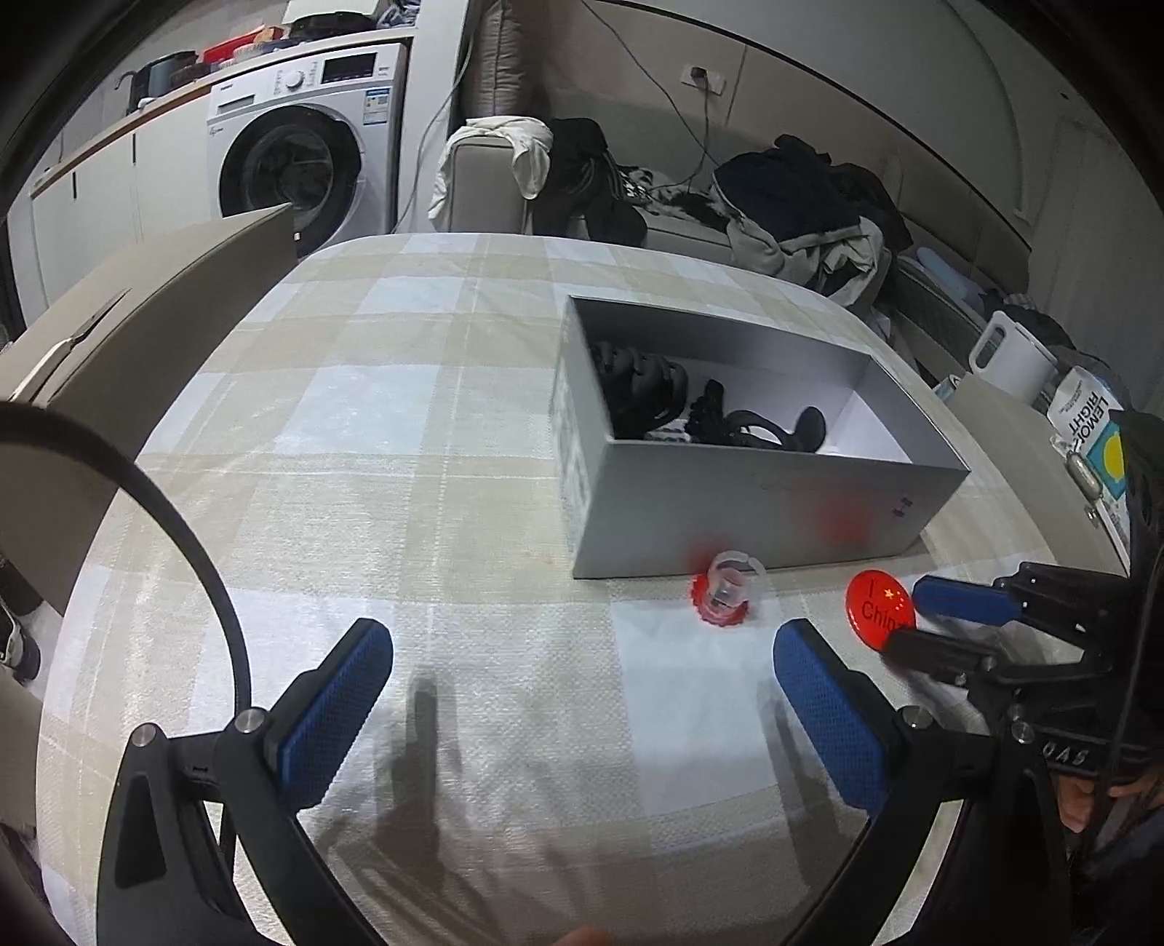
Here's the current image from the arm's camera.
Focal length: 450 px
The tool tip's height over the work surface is 1.7 cm.
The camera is 13.4 cm above the work surface.
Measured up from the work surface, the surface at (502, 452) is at 0.0 cm.
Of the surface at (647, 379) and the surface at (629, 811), the surface at (647, 379) is higher.
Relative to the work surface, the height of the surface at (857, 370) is 5.2 cm.
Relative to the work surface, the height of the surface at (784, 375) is 3.9 cm.
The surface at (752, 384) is 3.0 cm above the work surface.
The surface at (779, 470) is 5.7 cm above the work surface.
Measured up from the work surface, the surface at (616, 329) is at 5.0 cm.
